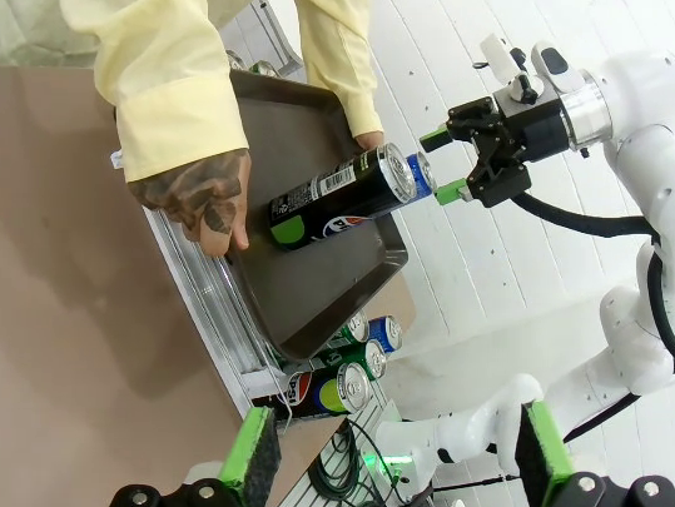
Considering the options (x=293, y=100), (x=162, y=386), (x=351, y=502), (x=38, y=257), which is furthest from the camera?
(x=351, y=502)

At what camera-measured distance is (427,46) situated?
1.795m

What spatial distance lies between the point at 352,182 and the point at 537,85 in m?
0.221

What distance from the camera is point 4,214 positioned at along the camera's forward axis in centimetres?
33.5

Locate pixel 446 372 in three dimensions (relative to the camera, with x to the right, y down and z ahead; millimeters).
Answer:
(530, 573, 2107)

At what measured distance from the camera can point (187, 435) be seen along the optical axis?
0.434m

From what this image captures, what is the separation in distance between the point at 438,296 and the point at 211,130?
1.845 metres

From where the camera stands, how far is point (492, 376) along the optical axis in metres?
1.998

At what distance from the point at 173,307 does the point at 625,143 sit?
0.543 metres

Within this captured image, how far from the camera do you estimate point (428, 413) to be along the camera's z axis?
220.2 cm

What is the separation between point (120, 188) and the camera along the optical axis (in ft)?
1.538

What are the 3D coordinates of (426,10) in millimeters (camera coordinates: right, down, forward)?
(385, -1052, 1749)

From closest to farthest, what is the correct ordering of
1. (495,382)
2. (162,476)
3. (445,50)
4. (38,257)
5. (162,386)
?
1. (38,257)
2. (162,476)
3. (162,386)
4. (445,50)
5. (495,382)

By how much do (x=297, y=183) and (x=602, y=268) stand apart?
1.655 m

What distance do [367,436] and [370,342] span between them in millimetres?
495

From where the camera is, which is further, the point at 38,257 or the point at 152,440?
the point at 152,440

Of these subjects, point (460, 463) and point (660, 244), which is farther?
point (460, 463)

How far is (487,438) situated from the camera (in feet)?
2.959

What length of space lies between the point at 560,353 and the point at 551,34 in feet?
4.519

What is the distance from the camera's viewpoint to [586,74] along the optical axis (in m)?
0.421

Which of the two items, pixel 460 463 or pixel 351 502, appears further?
pixel 460 463

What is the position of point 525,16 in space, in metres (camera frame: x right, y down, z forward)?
(0.777, -0.985, 1.595)

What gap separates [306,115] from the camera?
612 millimetres
